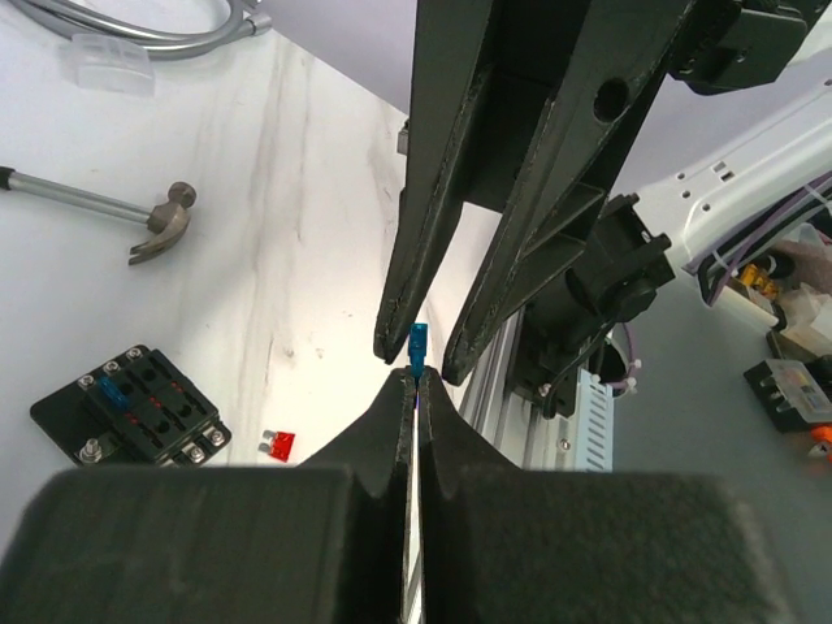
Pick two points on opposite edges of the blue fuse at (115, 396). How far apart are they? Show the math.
Real size ≈ 2.2 cm
Edge pixels: (99, 380), (127, 408)
Size in the image = sqrt((127 - 99)^2 + (408 - 380)^2) = 40 px
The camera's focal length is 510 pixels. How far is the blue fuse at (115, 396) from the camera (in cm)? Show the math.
Depth = focal length * real size / size in the image = 510 * 2.2 / 40 = 28.1 cm
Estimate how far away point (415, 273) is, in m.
0.136
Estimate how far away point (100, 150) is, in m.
0.400
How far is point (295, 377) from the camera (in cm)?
36.3
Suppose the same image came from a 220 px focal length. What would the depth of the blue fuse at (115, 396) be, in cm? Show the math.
Depth = focal length * real size / size in the image = 220 * 2.2 / 40 = 12.1 cm
